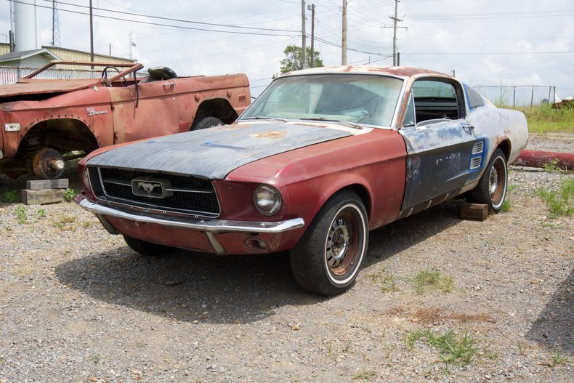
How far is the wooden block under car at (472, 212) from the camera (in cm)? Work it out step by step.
Endpoints: (459, 210), (488, 213)
True size ≈ 29.9 cm
Apparent size = √((488 - 459)² + (213 - 210)²) = 29 px
Focal length ≈ 620 px
Depth = focal length · true size / apparent size = 620 · 29.9 / 29 = 639.2 cm
